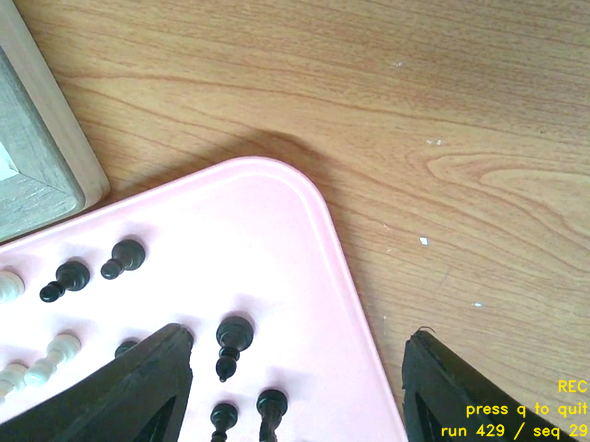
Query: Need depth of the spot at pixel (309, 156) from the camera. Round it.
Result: 17 centimeters
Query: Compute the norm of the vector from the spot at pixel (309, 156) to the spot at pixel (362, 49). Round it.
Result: 5 centimeters
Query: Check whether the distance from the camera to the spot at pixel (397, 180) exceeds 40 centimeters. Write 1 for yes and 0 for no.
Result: 0
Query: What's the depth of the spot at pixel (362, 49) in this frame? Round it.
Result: 15 centimeters
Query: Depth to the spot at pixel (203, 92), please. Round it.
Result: 16 centimeters
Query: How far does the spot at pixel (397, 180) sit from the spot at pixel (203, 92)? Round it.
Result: 10 centimeters
